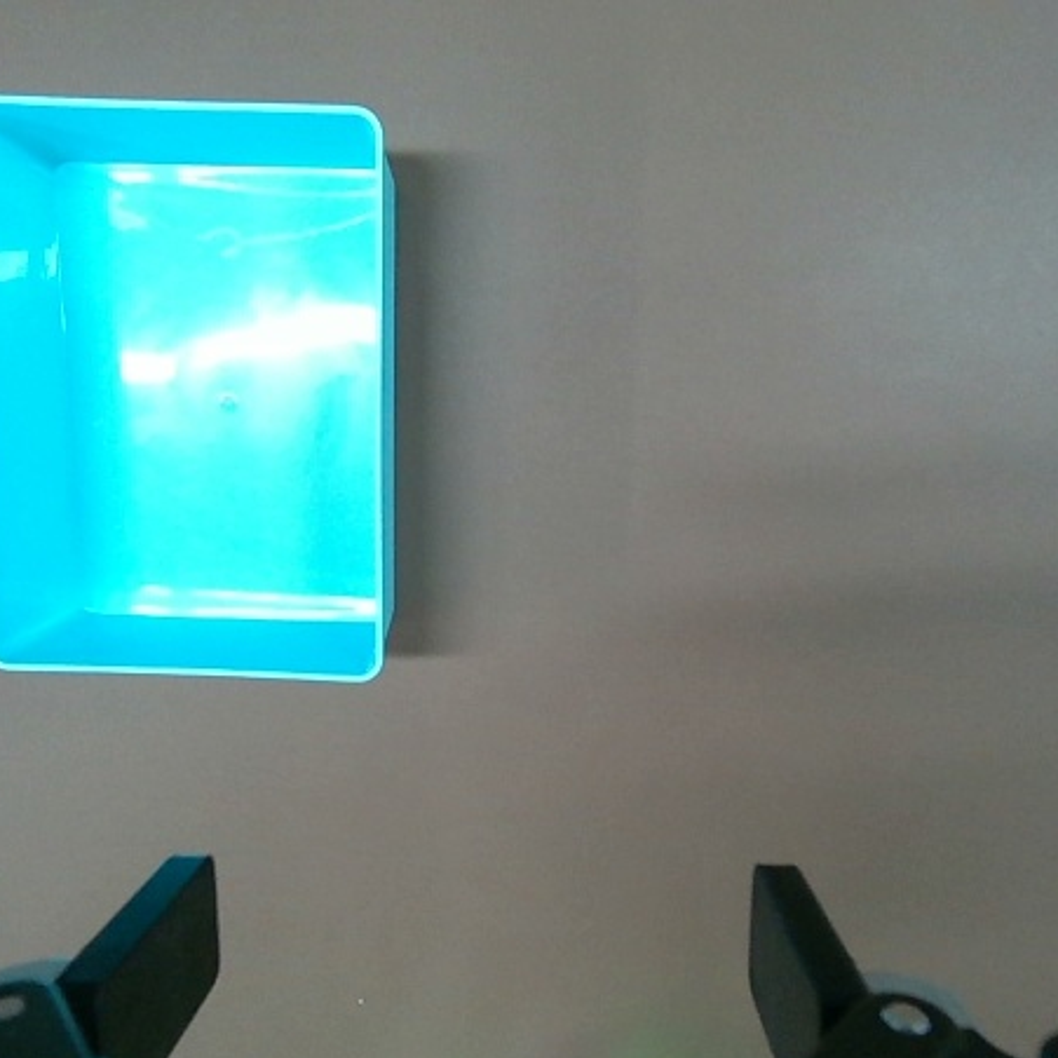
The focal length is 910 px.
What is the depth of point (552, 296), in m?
0.596
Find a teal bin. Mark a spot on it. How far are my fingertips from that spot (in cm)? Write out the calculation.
Where the fingertips would meet: at (485, 916), depth ~ 16.4 cm
Teal bin: at (172, 268), depth ~ 59.2 cm
Ahead = object depth - fingertip depth = 59.2 - 16.4 = 42.8 cm
Right of the fingertips ~ -23.2 cm
Down from the fingertips ~ -26.2 cm
Straight-line distance = sqrt(ahead**2 + right**2 + down**2) = sqrt(42.8**2 + (-23.2)**2 + (-26.2)**2) = 55.3 cm
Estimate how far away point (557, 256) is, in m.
0.590
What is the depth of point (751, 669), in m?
0.647
